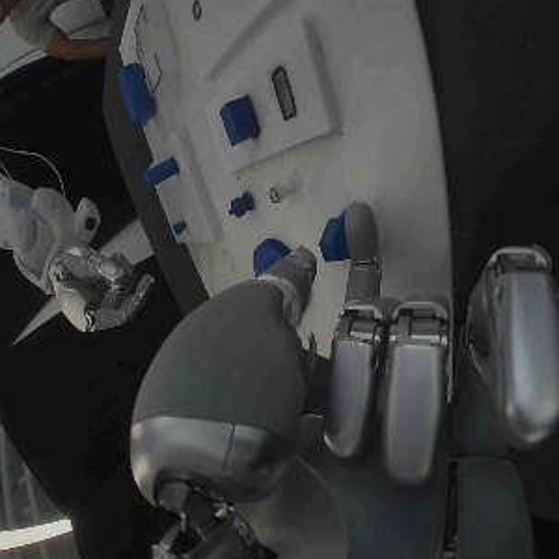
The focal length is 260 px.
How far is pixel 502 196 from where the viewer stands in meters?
0.078

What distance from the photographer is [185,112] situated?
22.5cm

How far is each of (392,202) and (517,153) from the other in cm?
6.3

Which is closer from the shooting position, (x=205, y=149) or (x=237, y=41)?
(x=237, y=41)

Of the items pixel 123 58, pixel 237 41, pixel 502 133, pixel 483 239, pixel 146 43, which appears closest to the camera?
pixel 502 133

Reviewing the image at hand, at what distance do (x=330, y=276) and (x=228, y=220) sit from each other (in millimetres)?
128

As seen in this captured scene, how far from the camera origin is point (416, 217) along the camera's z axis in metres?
0.110

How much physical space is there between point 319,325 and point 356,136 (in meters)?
0.136

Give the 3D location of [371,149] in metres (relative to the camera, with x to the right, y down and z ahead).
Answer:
(0.044, -0.052, 0.112)

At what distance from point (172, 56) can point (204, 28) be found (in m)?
0.070

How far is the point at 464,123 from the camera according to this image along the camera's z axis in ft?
0.257

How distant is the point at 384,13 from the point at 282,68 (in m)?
0.058

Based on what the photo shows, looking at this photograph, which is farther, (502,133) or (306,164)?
(306,164)

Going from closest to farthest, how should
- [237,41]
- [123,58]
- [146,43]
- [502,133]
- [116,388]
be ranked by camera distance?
1. [502,133]
2. [237,41]
3. [146,43]
4. [123,58]
5. [116,388]

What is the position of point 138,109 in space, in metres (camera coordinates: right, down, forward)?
(-0.174, -0.161, 0.255)

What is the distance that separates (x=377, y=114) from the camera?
0.101 metres

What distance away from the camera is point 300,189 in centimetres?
16.1

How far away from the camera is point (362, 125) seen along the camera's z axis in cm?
10.9

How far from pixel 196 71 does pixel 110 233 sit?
147.7cm

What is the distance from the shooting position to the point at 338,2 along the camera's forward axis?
0.087 metres

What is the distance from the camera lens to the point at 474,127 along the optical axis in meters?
0.076

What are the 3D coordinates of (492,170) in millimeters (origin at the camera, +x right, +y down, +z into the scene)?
(89, -38, 77)
